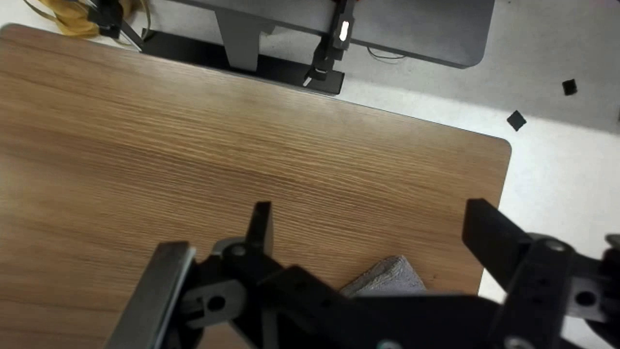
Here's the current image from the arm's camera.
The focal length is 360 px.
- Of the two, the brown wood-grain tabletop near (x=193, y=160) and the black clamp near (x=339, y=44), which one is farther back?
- the brown wood-grain tabletop
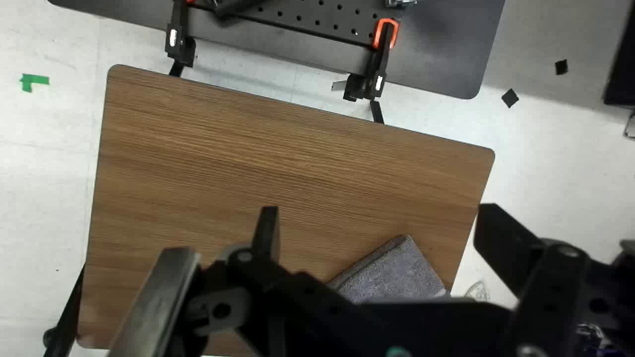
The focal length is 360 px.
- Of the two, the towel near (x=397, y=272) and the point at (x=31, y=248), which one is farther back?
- the point at (x=31, y=248)
